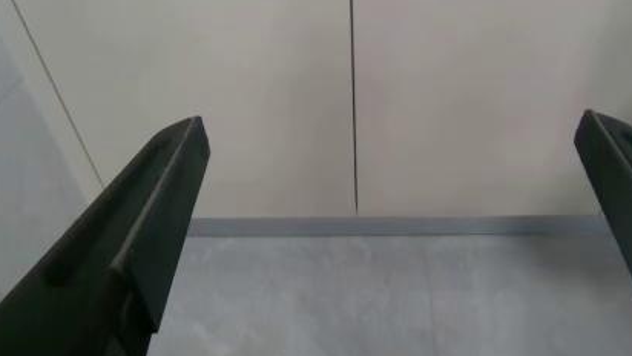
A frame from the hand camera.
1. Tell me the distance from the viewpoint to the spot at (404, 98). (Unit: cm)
67.5 cm
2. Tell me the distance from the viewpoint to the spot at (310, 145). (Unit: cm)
74.6 cm
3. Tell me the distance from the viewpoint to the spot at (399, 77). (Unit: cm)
64.9 cm
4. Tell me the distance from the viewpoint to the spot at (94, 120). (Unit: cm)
72.5 cm
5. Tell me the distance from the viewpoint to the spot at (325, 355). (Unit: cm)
82.7 cm
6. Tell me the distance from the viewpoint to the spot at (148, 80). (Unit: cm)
67.0 cm
